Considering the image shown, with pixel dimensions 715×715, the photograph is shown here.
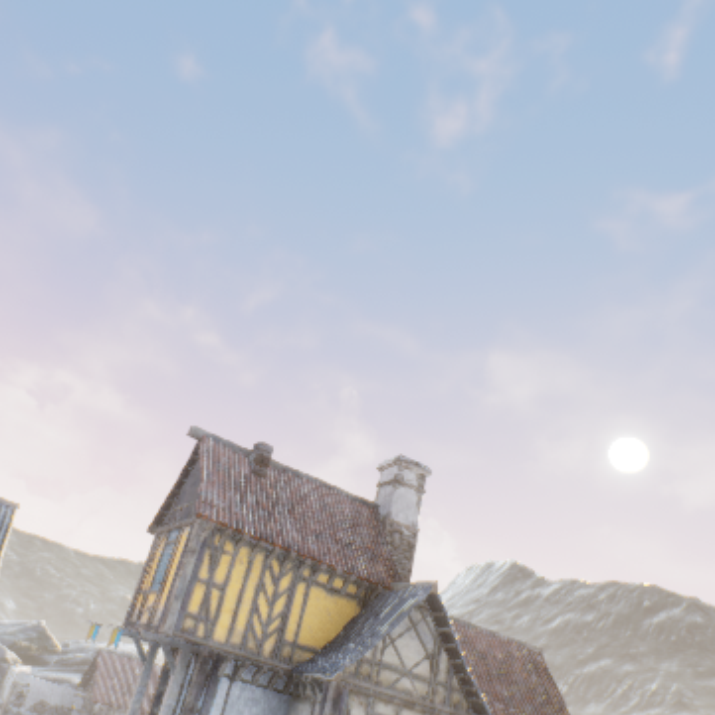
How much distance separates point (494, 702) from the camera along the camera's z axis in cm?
1931

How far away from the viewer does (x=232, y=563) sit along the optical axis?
1689 centimetres

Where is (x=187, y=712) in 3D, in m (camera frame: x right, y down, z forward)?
(-4.49, 9.33, 15.78)

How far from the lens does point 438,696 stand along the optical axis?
17000mm

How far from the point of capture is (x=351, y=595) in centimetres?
1865

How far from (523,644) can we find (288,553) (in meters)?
10.3

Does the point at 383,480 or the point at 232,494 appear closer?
the point at 232,494

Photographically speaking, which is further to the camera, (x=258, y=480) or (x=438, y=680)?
(x=258, y=480)

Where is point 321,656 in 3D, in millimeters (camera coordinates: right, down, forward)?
(-1056, 8311, 17015)

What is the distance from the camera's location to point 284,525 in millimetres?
18416

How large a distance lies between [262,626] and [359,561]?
3720 mm

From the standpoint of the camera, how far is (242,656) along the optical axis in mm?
16333

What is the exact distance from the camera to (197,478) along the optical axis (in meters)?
19.1

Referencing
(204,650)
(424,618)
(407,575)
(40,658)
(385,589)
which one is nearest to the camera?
(204,650)

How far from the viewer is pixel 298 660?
56.1ft

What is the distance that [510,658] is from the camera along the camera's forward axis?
2157 cm

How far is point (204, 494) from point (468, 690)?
8.99 meters

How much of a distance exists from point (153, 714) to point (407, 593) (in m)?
8.28

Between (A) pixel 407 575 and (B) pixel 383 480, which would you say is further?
(B) pixel 383 480

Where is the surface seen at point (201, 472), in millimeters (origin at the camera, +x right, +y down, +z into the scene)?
(-4698, 3517, 18225)

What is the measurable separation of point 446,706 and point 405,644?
195 cm

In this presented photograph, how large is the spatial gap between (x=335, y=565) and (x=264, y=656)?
10.5ft

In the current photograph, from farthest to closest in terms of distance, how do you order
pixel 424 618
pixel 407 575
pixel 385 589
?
pixel 407 575 → pixel 385 589 → pixel 424 618
